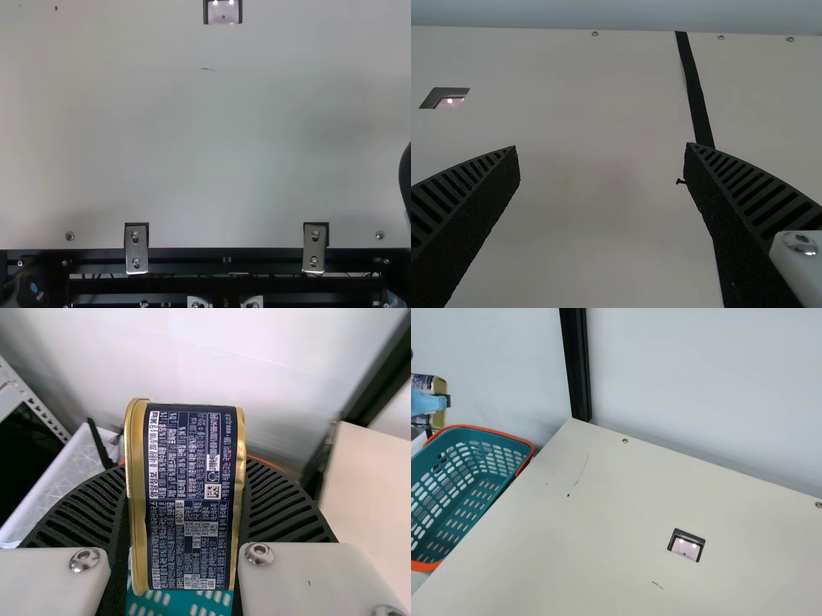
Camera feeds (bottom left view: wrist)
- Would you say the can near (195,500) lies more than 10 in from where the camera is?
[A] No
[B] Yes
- [A]
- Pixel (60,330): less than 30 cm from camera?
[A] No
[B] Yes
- [A]
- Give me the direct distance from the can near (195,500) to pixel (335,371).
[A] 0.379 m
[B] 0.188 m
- [A]
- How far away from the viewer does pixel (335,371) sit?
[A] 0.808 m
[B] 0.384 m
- [B]
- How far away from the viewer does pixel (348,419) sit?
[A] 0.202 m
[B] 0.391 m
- [B]
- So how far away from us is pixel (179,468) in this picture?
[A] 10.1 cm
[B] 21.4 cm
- [A]
